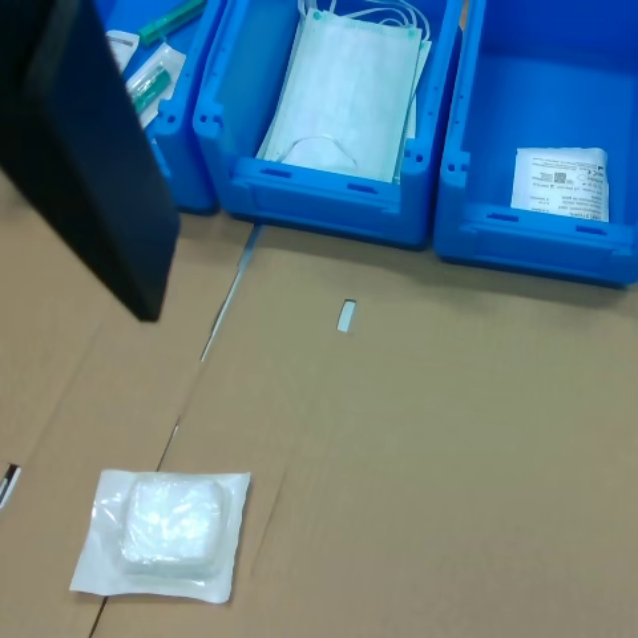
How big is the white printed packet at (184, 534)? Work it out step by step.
Real size ≈ 8.4 cm
Endpoints: (89, 528), (238, 538)
Size in the image = √((238 - 89)² + (538 - 528)²) = 149 px
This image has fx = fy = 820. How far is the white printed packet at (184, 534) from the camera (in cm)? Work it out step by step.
Distance from the camera = focal length × real size / size in the image = 820 × 8.4 / 149 = 46.2 cm
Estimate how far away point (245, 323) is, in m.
0.557
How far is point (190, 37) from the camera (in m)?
0.698
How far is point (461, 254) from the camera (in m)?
0.580
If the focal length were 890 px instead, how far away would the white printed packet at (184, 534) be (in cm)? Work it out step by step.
Distance from the camera = focal length × real size / size in the image = 890 × 8.4 / 149 = 50.2 cm
